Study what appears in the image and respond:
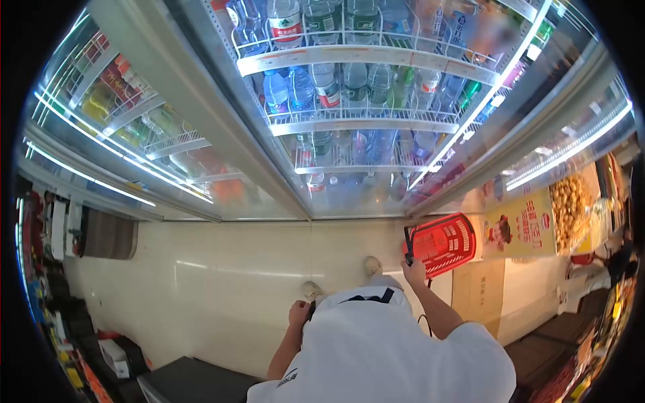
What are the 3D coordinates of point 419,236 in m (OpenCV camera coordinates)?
(0.662, 0.232, 1.417)

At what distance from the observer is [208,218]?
55.67 inches

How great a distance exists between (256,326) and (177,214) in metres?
1.200

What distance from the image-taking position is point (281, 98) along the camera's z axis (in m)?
0.545

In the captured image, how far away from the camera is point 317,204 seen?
1.258 meters

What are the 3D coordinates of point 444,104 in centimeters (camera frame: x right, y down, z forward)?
(37.2, -32.8, 53.9)

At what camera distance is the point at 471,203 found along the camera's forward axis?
1.476m

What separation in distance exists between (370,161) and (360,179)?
0.651ft

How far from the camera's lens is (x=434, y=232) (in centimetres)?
138.2

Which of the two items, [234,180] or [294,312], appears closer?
[294,312]

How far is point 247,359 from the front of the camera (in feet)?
4.162

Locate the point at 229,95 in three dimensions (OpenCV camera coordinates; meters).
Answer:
(-0.179, -0.195, 0.296)

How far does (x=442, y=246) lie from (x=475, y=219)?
18.06 inches

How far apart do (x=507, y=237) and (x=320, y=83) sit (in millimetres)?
1508

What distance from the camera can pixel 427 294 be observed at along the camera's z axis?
53.7 cm

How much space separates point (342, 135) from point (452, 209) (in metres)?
1.291

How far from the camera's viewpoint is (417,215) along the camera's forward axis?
4.002ft

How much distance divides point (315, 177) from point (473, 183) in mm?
765

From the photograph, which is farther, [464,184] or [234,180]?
[234,180]

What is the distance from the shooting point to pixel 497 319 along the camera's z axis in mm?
1259
